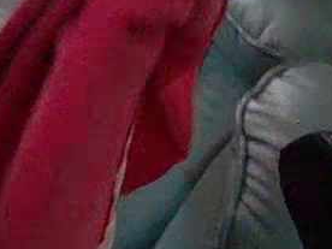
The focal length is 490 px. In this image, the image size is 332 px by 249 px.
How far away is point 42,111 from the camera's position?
9.9cm

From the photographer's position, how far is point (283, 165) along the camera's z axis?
0.11 metres

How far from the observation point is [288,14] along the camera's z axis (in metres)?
0.42

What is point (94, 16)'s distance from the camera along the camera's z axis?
0.331 ft

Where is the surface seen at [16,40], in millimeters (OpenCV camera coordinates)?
(-33, -19, 103)

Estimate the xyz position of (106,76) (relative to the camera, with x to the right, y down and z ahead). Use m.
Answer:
(-0.013, -0.010, 0.102)

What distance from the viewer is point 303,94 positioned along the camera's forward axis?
0.33 metres

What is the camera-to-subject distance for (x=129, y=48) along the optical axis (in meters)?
0.10

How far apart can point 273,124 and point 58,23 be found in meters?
0.24

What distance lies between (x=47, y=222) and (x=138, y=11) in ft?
0.16

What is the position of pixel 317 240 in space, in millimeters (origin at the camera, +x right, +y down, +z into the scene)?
(27, 21, 92)

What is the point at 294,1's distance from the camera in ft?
1.41

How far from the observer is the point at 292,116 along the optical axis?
1.044 feet

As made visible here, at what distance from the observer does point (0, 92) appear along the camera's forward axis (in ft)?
0.34
